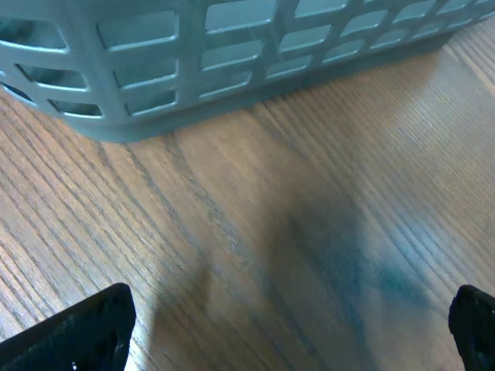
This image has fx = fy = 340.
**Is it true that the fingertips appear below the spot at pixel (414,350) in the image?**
No.

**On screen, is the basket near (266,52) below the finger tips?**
No.

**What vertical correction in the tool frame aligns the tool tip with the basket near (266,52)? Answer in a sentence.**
In gripper coordinates, the vertical delta from the gripper's pointing axis to the basket near (266,52) is 2.4 inches up.

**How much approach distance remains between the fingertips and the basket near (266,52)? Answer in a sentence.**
Looking down the gripper's axis, the fingertips are behind the basket near (266,52) by 3.6 inches.

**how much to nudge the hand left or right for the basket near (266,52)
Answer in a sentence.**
Measured sideways from the fingers, the position of the basket near (266,52) is 0.4 inches left.

